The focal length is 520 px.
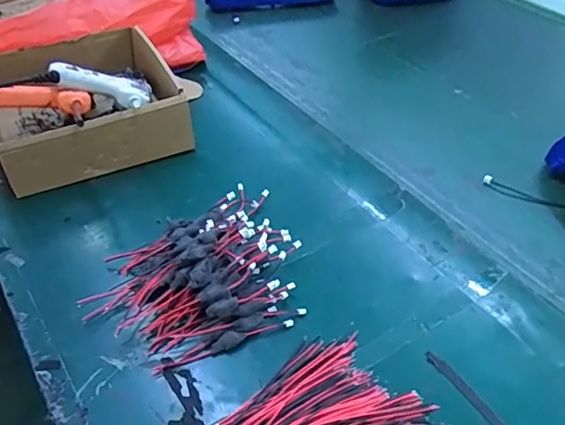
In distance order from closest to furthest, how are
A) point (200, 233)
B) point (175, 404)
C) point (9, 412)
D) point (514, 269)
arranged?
point (175, 404) → point (200, 233) → point (514, 269) → point (9, 412)

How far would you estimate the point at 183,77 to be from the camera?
72.8 centimetres

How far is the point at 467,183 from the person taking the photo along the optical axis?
1.939 feet

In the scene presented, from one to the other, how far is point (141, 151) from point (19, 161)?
126mm

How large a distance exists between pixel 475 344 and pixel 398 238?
4.92 inches

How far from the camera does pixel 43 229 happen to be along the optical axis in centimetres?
50.2

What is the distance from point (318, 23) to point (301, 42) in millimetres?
71

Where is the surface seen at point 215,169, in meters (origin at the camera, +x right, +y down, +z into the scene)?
(-0.075, -0.047, 0.572)

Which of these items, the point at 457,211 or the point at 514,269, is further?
the point at 457,211

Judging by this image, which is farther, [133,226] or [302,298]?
[133,226]

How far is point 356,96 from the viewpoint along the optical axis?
2.296 ft

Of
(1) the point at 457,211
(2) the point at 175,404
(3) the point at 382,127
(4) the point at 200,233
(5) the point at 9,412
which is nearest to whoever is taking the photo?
(2) the point at 175,404

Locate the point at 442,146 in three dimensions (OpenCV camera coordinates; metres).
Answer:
(0.189, -0.078, 0.638)

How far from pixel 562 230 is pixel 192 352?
1.268ft

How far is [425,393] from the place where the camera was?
1.306 feet

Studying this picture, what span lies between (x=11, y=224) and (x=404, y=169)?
0.42m

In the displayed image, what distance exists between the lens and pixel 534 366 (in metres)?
0.42

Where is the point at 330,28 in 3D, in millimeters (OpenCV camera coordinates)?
(72, -282, 825)

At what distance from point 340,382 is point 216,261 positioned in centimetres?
14.1

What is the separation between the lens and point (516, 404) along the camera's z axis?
0.40 meters

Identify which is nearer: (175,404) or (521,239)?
(175,404)

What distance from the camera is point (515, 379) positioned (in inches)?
16.17

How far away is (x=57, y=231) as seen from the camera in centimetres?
50.4
